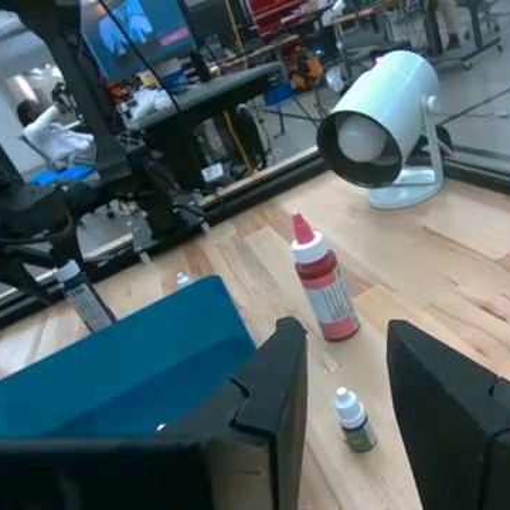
Judging by the image, how wide do you think the red-tipped bottle @ (319, 269) is, in metres? Round it. Digits only.
=> 0.03
Of the two, the red cap @ (299, 225) and the blue bin @ (133, 376), which one is farther back?
=> blue bin
Please determine how far apart the blue bin @ (133, 376) and the red-tipped bottle @ (319, 269) are. Answer in metres. Round it. Digits only.
=> 0.22
distance camera the red-tipped bottle @ (319, 269)
Answer in metres. Round it. Digits only.
=> 0.37
